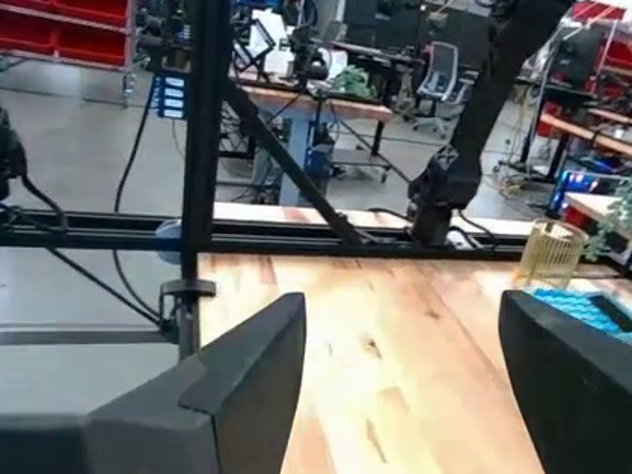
Give me the depth of pixel [0, 151]. (Unit: feet) Answer: 1.9 ft
camera to pixel [484, 449] longer than camera to pixel [281, 107]? Answer: Nope
Tell me: pixel [86, 357] or pixel [465, 366], which is nearer the camera? Answer: Pixel [465, 366]
Tell me which of pixel [576, 107] and pixel [383, 112] sits nearer to the lens. Answer: Pixel [383, 112]
How far does pixel [0, 151] sit from pixel [86, 357], in feet? Answer: 3.9 ft
